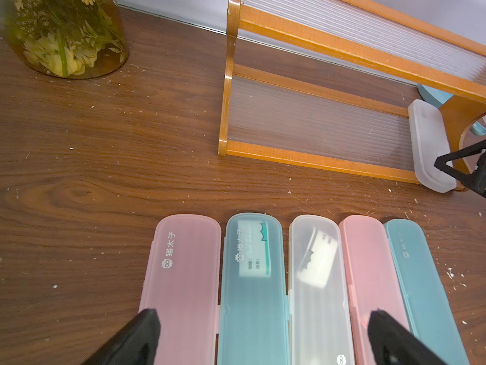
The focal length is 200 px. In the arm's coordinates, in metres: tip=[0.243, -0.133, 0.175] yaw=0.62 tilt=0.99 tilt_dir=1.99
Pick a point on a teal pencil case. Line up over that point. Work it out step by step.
Teal pencil case: pixel (254, 299)
Spot straight below the gripper: (230, 315)
Gap right in the picture ≈ 0.025 m
Gap up in the picture ≈ 0.015 m
Picture right, in the arm's axes = (cos(yaw), sin(yaw)) = (cos(0.62), sin(0.62)) = (0.814, 0.581)
Picture up, in the arm's axes = (-sin(yaw), cos(yaw)) = (-0.581, 0.814)
Move = gap right × picture right + gap up × picture up = 0.025 × (0.814, 0.581) + 0.015 × (-0.581, 0.814) = (0.012, 0.027) m
Goal = tip + move = (0.243, -0.133) + (0.012, 0.027) = (0.255, -0.106) m
Distance to move = √(0.012² + 0.027²) = 0.030 m
Already lined up (within 0.02 m)? 0.030 ≥ 0.02, so no
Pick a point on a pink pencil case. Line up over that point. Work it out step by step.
Pink pencil case: pixel (181, 279)
Spot straight below the gripper: (230, 315)
Gap right in the picture ≈ -0.055 m
Gap up in the picture ≈ 0.032 m
Picture right, in the arm's axes = (cos(yaw), sin(yaw)) = (cos(0.62), sin(0.62)) = (0.814, 0.581)
Picture up, in the arm's axes = (-sin(yaw), cos(yaw)) = (-0.581, 0.814)
Move = gap right × picture right + gap up × picture up = -0.055 × (0.814, 0.581) + 0.032 × (-0.581, 0.814) = (-0.063, -0.006) m
Goal = tip + move = (0.243, -0.133) + (-0.063, -0.006) = (0.180, -0.139) m
Distance to move = √((-0.063)² + (-0.006)²) = 0.063 m
Already lined up (within 0.02 m)? 0.063 ≥ 0.02, so no
